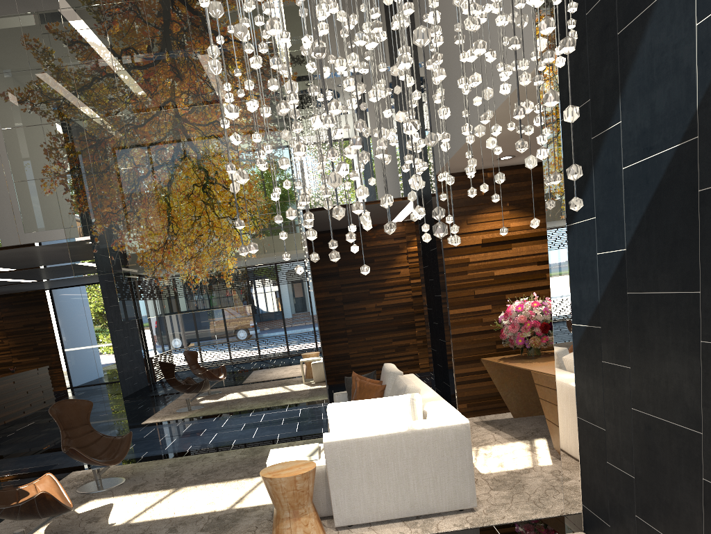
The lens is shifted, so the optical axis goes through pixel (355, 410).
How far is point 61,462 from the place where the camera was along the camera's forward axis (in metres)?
7.65

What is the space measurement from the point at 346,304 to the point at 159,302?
454 cm

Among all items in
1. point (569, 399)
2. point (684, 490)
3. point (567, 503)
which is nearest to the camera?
point (684, 490)

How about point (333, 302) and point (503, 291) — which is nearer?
point (503, 291)

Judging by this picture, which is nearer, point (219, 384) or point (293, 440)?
point (293, 440)

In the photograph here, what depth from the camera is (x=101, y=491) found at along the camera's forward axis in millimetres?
6035

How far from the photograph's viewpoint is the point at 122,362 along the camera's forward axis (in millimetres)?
8189

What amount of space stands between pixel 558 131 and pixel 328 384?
8.26 metres

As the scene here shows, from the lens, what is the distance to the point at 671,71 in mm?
2278

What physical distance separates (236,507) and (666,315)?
11.9 feet

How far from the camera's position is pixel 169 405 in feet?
27.3

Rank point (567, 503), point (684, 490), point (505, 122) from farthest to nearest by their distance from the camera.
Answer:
point (505, 122), point (567, 503), point (684, 490)

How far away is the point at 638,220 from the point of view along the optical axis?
2.65 m

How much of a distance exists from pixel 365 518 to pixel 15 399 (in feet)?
35.3

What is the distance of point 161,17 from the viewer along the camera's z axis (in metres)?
6.61

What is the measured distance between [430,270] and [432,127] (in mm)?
1742

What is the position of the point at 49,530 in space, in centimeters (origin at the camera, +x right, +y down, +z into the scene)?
(-260, 101, 508)

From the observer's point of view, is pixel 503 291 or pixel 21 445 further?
pixel 21 445

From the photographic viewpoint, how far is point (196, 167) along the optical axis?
6.92 metres

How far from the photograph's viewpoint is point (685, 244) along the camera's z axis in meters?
2.33

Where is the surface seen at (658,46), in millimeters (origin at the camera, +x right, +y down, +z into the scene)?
(1182, -1418, 2335)

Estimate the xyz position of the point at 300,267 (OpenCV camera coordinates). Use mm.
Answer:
(-226, -594, 2479)

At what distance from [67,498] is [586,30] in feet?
15.3
